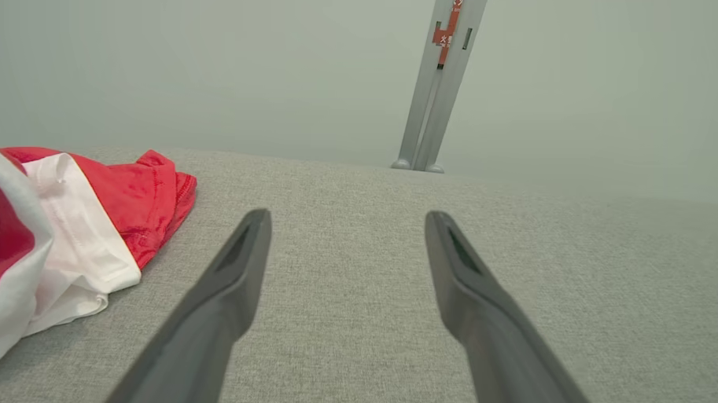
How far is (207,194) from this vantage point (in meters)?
0.340

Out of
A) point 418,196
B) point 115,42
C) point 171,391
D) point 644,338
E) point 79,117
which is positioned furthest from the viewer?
point 79,117

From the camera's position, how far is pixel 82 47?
608mm

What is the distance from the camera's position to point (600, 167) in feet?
2.698

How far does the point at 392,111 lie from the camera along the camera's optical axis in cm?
72.5

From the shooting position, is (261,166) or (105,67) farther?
(105,67)

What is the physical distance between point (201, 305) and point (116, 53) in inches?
28.35

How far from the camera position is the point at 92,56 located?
0.616m

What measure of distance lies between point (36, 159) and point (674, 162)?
1069mm

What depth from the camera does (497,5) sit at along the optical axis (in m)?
0.634

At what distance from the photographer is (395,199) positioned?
1.271 feet

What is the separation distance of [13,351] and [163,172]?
0.539 ft

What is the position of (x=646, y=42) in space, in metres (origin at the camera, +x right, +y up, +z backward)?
(0.505, 0.280, -0.688)

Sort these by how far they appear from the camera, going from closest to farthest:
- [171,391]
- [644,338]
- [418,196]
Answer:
1. [171,391]
2. [644,338]
3. [418,196]

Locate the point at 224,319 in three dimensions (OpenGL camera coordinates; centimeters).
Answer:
(-2.7, -2.3, -7.5)

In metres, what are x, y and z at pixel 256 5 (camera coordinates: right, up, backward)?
(-0.164, 0.317, -0.605)

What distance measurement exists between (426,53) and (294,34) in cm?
22.9

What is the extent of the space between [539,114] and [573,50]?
120 millimetres

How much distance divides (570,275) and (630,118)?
1.989 feet

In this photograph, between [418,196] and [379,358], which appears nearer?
[379,358]

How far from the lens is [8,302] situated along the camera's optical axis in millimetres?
167

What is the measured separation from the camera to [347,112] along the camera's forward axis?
716 mm

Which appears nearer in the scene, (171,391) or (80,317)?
(171,391)
